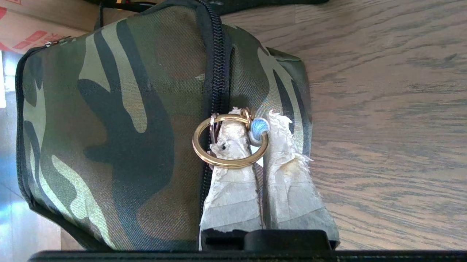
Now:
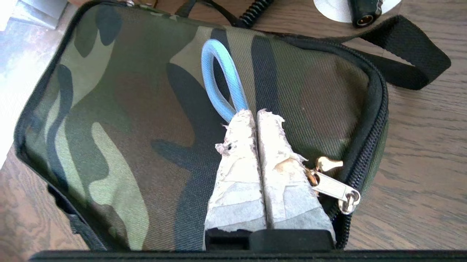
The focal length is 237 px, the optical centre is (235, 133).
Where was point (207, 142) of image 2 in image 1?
[115, 132]
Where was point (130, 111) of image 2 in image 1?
[68, 134]
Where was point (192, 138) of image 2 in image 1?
[107, 134]
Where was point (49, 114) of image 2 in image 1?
[31, 164]
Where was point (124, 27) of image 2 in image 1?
[46, 66]
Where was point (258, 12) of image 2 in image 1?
out of view
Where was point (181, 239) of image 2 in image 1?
[127, 222]
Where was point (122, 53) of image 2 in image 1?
[50, 89]
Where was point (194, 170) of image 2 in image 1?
[115, 160]
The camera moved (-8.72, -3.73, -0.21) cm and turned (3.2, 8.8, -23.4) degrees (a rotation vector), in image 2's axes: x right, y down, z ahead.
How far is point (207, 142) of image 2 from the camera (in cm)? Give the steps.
Same point in image 1: (115, 132)
Lens distortion: small
Without the rotation = (115, 132) rotated by (-3.2, -8.8, 23.4) degrees = (76, 86)
Disparity in x = 76 − 207 = -131 px
Pixels from centre = 76 − 235 = -159 px
Depth = (focal length × move right − pixels from centre × move ahead) ÷ disparity = (237 × (-8.72) − (-159) × (-0.21)) ÷ (-131) = (-2066.64 − 33.39) ÷ (-131) = -2100.03 ÷ (-131) = 16.0 cm
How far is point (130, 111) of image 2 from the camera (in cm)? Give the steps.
Same point in image 1: (68, 134)
Lens distortion: small
Without the rotation = (68, 134) rotated by (-3.2, -8.8, 23.4) degrees = (22, 65)
Disparity in x = 22 − 130 = -108 px
Pixels from centre = 22 − 235 = -213 px
Depth = (focal length × move right − pixels from centre × move ahead) ÷ disparity = (237 × (-8.72) − (-213) × (-0.21)) ÷ (-108) = (-2066.64 − 44.73) ÷ (-108) = -2111.37 ÷ (-108) = 19.5 cm
